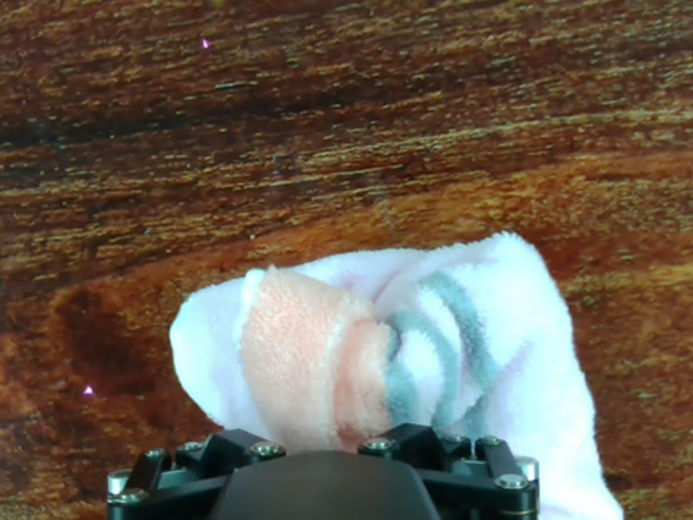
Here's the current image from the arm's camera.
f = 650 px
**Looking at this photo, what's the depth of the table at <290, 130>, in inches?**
Approximately 10.6 in

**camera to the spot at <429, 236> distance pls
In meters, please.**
Approximately 0.275 m

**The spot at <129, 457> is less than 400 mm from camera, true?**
Yes

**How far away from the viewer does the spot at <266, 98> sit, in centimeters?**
Approximately 26.8 cm

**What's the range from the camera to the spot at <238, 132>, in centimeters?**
Approximately 27.0 cm

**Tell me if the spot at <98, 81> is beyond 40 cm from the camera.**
No

